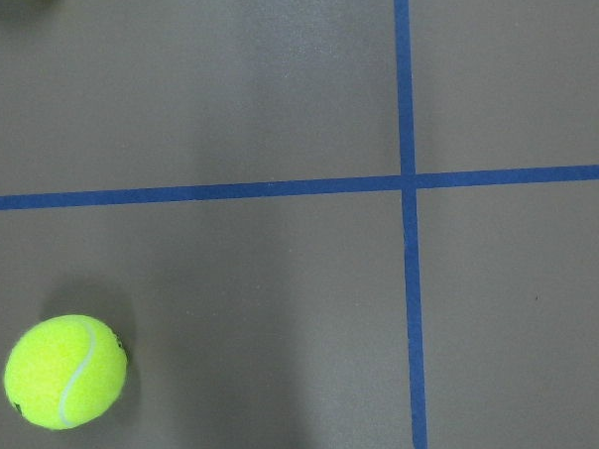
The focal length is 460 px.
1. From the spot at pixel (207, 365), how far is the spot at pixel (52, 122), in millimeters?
~205 millimeters
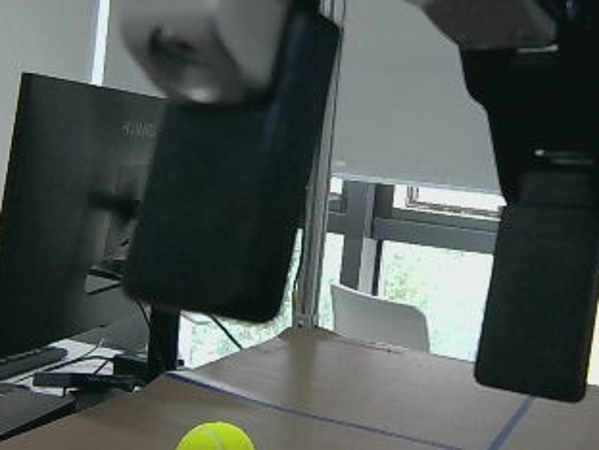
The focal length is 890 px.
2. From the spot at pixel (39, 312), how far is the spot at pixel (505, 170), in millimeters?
~937 millimeters
